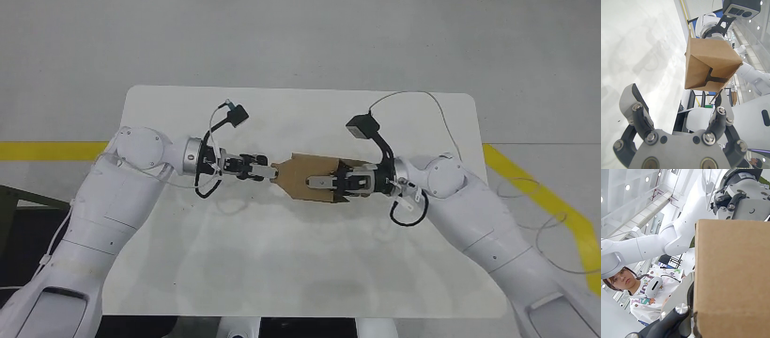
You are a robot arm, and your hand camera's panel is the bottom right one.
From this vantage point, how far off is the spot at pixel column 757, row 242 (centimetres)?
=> 8.9
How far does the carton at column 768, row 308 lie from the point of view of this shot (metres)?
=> 0.052
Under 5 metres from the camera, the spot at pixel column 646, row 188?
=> nope
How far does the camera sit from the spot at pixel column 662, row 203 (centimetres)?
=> 684.5
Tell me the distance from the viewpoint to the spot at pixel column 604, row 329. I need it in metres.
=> 0.340
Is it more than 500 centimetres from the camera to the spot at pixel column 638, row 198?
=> yep
